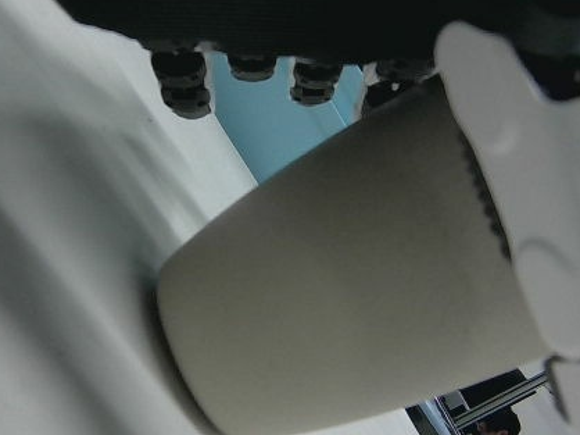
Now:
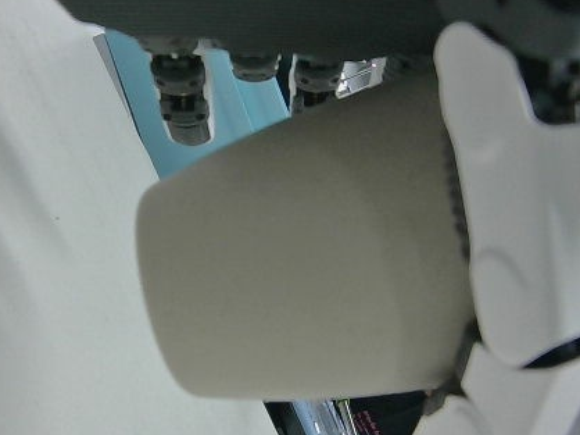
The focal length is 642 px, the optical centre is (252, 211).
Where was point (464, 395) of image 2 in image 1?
on the gripper
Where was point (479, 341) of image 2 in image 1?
on the gripper
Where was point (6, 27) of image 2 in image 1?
out of view
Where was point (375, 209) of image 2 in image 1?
moved
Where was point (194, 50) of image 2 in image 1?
on the gripper
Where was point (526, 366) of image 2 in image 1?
on the gripper
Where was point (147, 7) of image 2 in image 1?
on the gripper
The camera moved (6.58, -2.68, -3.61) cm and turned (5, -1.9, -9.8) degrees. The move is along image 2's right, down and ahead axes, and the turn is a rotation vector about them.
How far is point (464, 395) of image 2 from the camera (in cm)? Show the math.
Same point in image 1: it moves with the camera, so can't triangulate
Estimated depth ≈ 10.1 cm
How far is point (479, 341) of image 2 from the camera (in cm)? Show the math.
Same point in image 1: it moves with the camera, so can't triangulate
Estimated depth ≈ 9.4 cm
